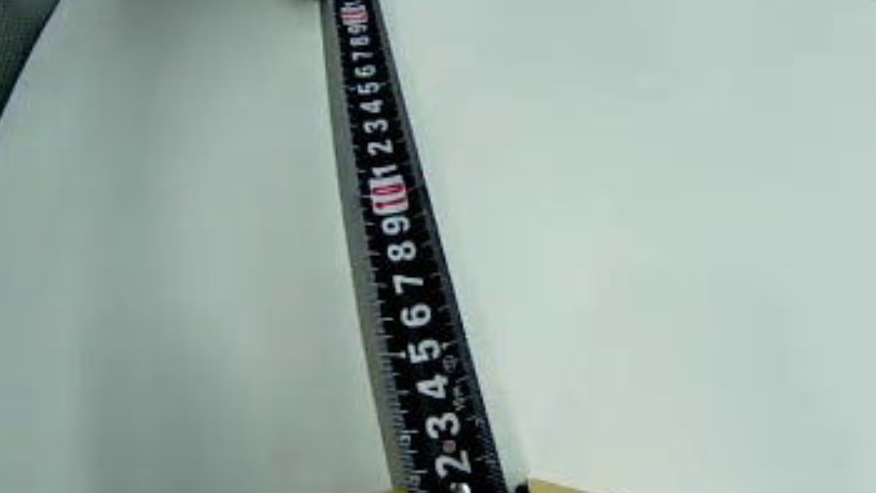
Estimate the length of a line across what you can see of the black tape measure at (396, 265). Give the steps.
Real size ≈ 2.5 cm
Opposite edges: (357, 276), (442, 253)
Size in the image = sqrt((442 - 357)^2 + (276 - 253)^2) = 88 px
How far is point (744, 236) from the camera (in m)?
0.163
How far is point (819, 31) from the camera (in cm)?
22.8
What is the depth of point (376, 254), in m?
0.152
